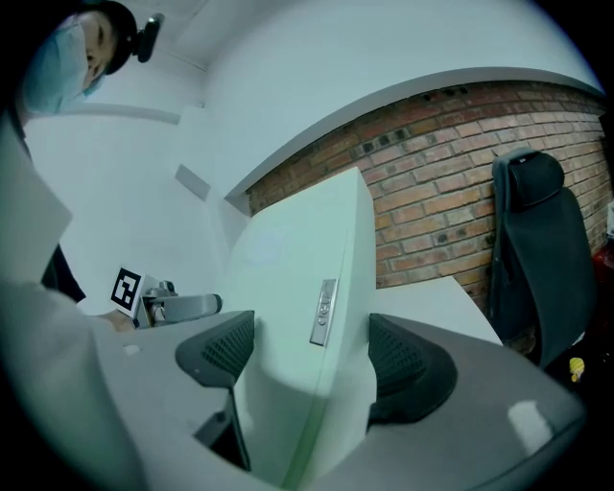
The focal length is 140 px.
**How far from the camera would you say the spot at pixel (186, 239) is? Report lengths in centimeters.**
Approximately 62.8 centimeters

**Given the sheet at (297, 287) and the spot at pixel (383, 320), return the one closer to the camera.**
The spot at pixel (383, 320)

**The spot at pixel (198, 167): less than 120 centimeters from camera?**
Yep

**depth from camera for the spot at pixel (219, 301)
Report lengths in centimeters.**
Approximately 14.0 centimeters

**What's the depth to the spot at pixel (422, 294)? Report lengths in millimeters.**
Approximately 395 millimeters

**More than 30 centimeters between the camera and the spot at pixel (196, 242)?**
Yep

